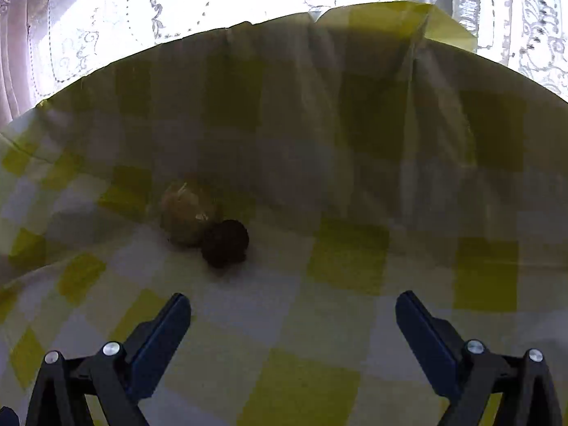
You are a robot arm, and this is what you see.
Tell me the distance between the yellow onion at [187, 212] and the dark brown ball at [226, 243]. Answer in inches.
1.9 inches.
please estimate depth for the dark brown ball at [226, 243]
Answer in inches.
7.0 inches.
